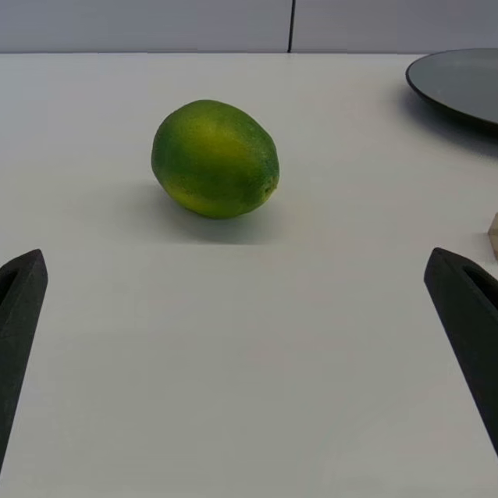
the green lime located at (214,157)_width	7.6 centimeters
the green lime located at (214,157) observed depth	28.2 centimeters
